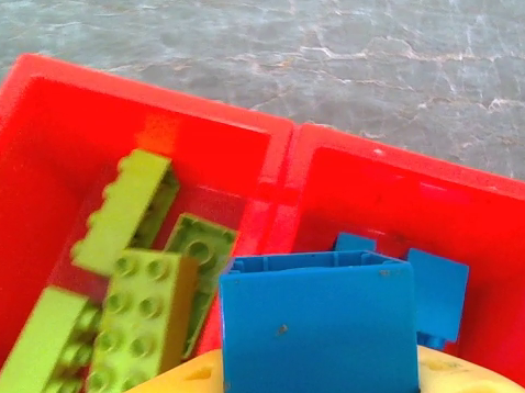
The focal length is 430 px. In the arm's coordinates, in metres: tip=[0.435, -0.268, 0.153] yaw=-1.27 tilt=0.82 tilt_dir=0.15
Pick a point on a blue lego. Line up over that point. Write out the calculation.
Blue lego: at (322, 377)
Going straight down, the gripper lands at: (324, 373)
Offset right in the image ~ -0.004 m
Offset up in the image ~ -0.001 m
Image right, in the arm's axes = (cos(yaw), sin(yaw)) = (cos(-1.27), sin(-1.27)) = (0.296, -0.955)
Image up, in the arm's axes = (-sin(yaw), cos(yaw)) = (0.955, 0.296)
Move = offset right * image right + offset up * image up = -0.004 * (0.296, -0.955) + (-0.001) * (0.955, 0.296) = (-0.002, 0.004) m
Target = tip + move = (0.435, -0.268) + (-0.002, 0.004) = (0.433, -0.264) m
Distance to move = sqrt((-0.002)**2 + 0.004**2) = 0.004 m
Already lined up (within 0.02 m)? 0.004 < 0.02, so yes
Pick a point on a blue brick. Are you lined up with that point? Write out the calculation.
Blue brick: at (347, 240)
Going straight down, the gripper lands at: (324, 373)
Offset right in the image ~ 0.028 m
Offset up in the image ~ 0.063 m
Image right, in the arm's axes = (cos(yaw), sin(yaw)) = (cos(-1.27), sin(-1.27)) = (0.296, -0.955)
Image up, in the arm's axes = (-sin(yaw), cos(yaw)) = (0.955, 0.296)
Move = offset right * image right + offset up * image up = 0.028 * (0.296, -0.955) + 0.063 * (0.955, 0.296) = (0.068, -0.008) m
Target = tip + move = (0.435, -0.268) + (0.068, -0.008) = (0.503, -0.276) m
Distance to move = sqrt(0.068**2 + (-0.008)**2) = 0.068 m
Lined up (within 0.02 m)? 0.068 >= 0.02, so no
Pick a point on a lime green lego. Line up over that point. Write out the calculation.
Lime green lego: at (40, 380)
Going straight down, the gripper lands at: (324, 373)
Offset right in the image ~ -0.106 m
Offset up in the image ~ -0.002 m
Image right, in the arm's axes = (cos(yaw), sin(yaw)) = (cos(-1.27), sin(-1.27)) = (0.296, -0.955)
Image up, in the arm's axes = (-sin(yaw), cos(yaw)) = (0.955, 0.296)
Move = offset right * image right + offset up * image up = -0.106 * (0.296, -0.955) + (-0.002) * (0.955, 0.296) = (-0.033, 0.101) m
Target = tip + move = (0.435, -0.268) + (-0.033, 0.101) = (0.402, -0.167) m
Distance to move = sqrt((-0.033)**2 + 0.101**2) = 0.106 m
Already lined up (within 0.02 m)? 0.106 >= 0.02, so no
